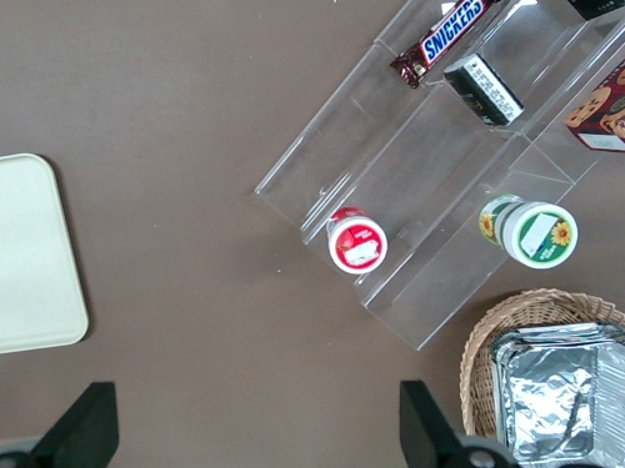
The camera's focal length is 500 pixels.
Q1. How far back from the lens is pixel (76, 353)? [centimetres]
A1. About 65.9 cm.

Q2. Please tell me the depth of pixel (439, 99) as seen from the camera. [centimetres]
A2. It's 58.6 cm away.

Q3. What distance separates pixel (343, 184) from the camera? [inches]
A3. Close to 24.1 in.

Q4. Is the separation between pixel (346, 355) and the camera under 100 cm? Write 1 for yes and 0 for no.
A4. 1

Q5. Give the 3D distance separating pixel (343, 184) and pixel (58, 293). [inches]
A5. 15.5 in or so.

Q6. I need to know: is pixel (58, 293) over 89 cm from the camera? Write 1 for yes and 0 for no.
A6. 0

